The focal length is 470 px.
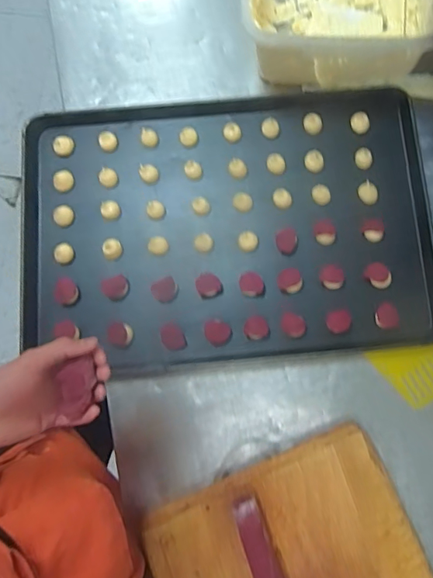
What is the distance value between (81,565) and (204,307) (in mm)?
336

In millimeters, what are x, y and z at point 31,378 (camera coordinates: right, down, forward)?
(-163, 80, 465)

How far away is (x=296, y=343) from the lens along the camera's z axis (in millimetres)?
661

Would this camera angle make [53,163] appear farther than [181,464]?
Yes

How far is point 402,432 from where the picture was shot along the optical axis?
64.4cm

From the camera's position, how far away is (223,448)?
673mm

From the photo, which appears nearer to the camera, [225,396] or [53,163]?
[225,396]

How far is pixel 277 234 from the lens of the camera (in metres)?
0.694

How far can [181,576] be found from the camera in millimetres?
626

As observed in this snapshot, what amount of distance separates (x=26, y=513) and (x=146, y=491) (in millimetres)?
192

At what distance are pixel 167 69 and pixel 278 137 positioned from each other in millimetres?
228

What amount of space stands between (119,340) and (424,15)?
67.9 cm

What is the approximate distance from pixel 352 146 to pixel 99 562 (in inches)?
24.99

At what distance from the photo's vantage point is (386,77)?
66.9 centimetres

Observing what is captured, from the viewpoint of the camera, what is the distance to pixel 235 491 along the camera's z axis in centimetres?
63.3

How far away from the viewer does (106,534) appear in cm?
54.9

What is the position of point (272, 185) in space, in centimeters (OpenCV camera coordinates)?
(9.5, -16.3, 71.3)

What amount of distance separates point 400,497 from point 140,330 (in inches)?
16.92

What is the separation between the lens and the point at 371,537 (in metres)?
0.599

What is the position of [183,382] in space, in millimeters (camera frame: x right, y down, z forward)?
(-37, 131, 692)
